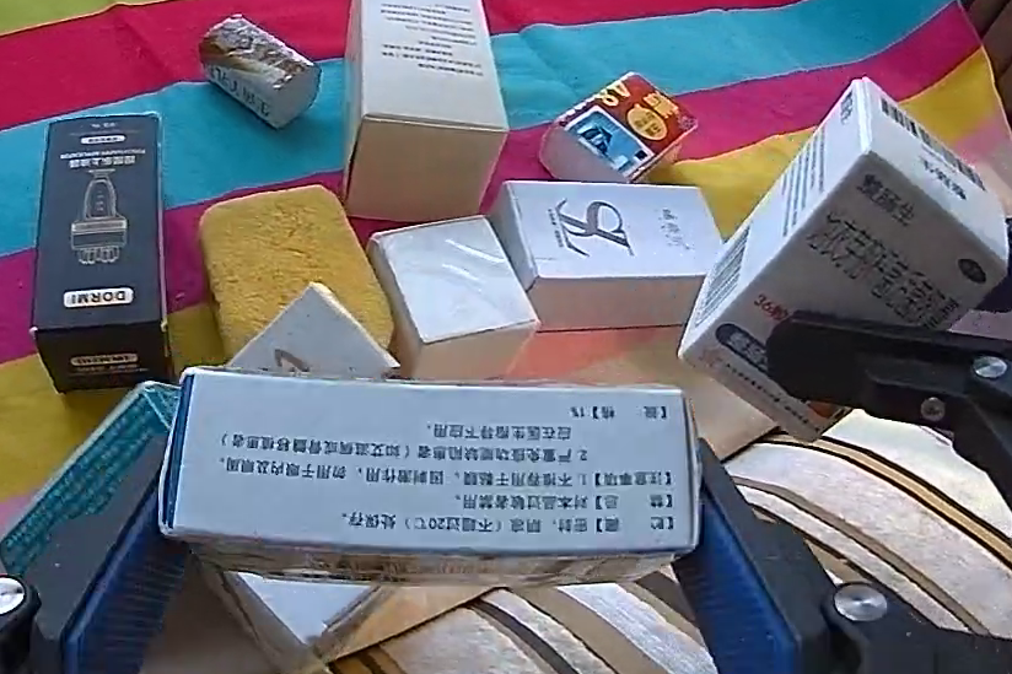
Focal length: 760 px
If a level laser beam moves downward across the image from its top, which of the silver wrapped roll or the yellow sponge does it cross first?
The silver wrapped roll.
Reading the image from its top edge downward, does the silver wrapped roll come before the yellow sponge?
Yes.
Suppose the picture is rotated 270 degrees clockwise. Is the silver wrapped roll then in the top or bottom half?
Bottom.
